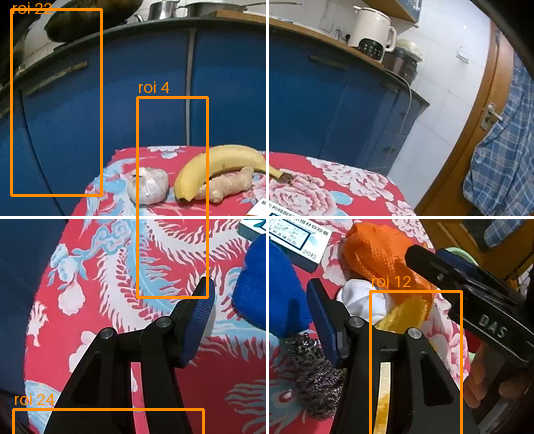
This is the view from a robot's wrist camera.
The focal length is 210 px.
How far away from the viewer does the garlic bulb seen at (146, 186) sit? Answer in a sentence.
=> The range from the camera to the garlic bulb seen at (146, 186) is 8.1 inches.
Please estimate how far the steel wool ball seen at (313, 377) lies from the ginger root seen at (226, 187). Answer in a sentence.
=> Measured in 3D, the distance from the steel wool ball seen at (313, 377) to the ginger root seen at (226, 187) is 8.5 inches.
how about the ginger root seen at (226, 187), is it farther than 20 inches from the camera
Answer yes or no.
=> No
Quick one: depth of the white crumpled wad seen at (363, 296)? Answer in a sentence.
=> The camera is separated from the white crumpled wad seen at (363, 296) by 5.8 inches.
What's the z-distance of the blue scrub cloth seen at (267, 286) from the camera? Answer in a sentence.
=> The range from the camera to the blue scrub cloth seen at (267, 286) is 6.1 inches.
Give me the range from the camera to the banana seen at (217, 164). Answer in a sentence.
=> The camera's distance to the banana seen at (217, 164) comes out to 10.4 inches.
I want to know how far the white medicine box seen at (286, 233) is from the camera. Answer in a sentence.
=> By my estimate, the white medicine box seen at (286, 233) is 8.1 inches from the camera.
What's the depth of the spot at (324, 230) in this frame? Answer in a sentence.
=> The depth of the spot at (324, 230) is 8.5 inches.
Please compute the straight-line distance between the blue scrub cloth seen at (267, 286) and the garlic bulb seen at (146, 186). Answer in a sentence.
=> The actual distance between the blue scrub cloth seen at (267, 286) and the garlic bulb seen at (146, 186) is close to 6.8 inches.
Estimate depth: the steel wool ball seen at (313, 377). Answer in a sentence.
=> The estimated depth of the steel wool ball seen at (313, 377) from the camera is 4.2 inches.
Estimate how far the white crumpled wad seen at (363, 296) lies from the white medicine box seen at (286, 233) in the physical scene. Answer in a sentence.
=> The Euclidean distance from the white medicine box seen at (286, 233) to the white crumpled wad seen at (363, 296) measures 3.8 inches.
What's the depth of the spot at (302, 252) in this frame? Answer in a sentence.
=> Measured from the camera, the spot at (302, 252) is 7.6 inches away.
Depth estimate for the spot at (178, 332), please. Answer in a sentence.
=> From the lens, the spot at (178, 332) is about 2.8 inches away.
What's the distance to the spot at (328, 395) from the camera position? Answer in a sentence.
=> Relative to the camera, the spot at (328, 395) sits at a depth of 3.8 inches.
